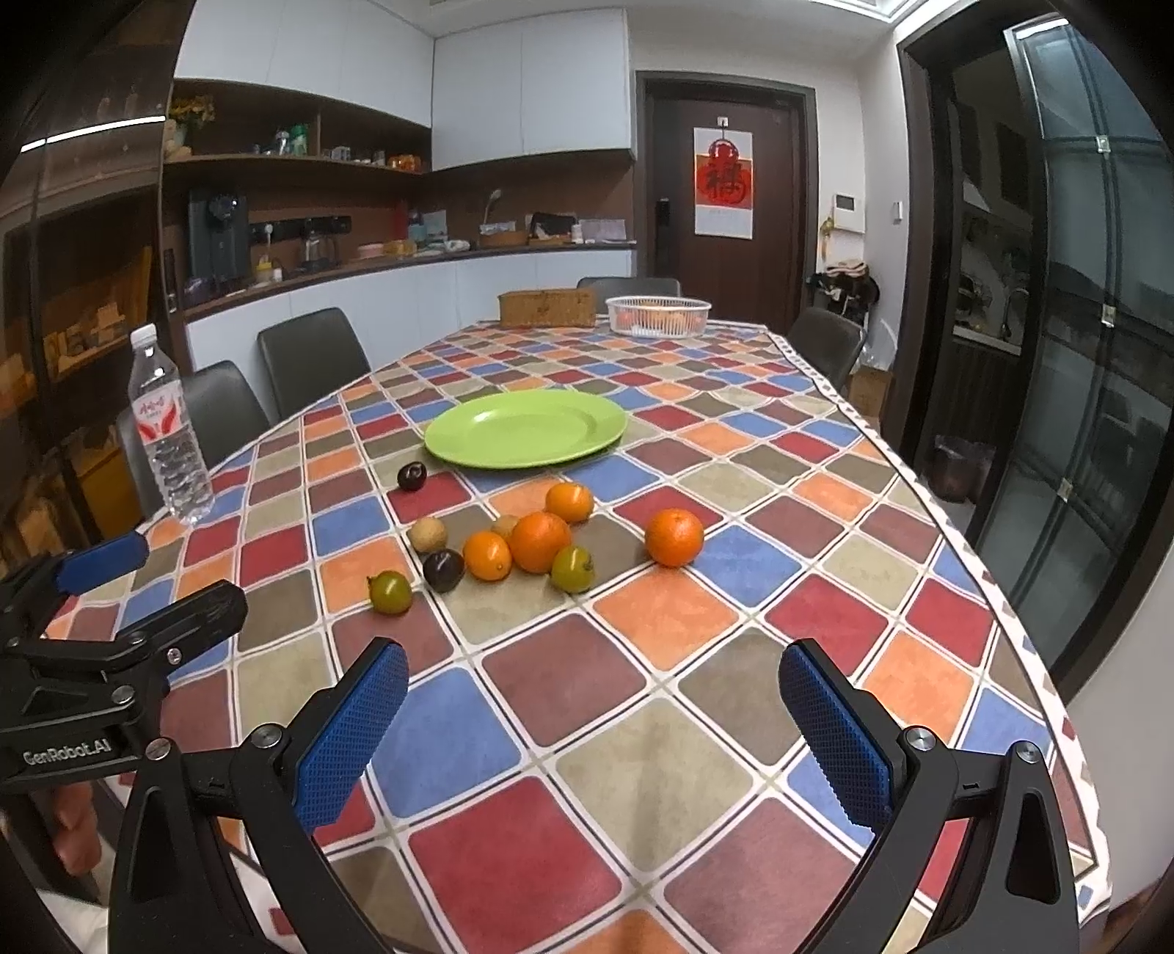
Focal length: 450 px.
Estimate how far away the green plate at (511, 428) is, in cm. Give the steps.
Physical size ≈ 21.7 cm
Opposite edges: (425, 438), (626, 419)
Apparent size = √((626 − 425)² + (438 − 419)²) = 202 px
Distance from the camera = focal length × physical size / apparent size = 450 × 21.7 / 202 = 48.3 cm
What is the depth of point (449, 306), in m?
1.988
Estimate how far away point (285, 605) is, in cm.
26.3
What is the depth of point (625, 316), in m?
0.991
